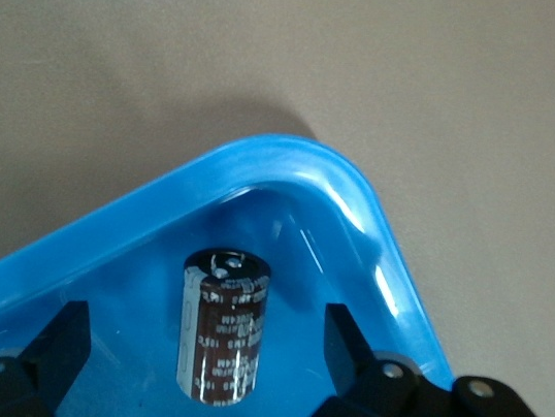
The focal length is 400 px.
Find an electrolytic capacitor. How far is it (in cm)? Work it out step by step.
Position in the image: (226, 325)
Edges: (180, 323), (262, 332)
Apparent size = sqrt((262 - 180)^2 + (332 - 323)^2) = 82 px
Actual size: about 2.8 cm
Depth = focal length * actual size / apparent size = 400 * 2.8 / 82 = 13.7 cm
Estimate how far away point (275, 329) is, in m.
0.16
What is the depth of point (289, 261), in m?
0.16
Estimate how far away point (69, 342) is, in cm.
13.3
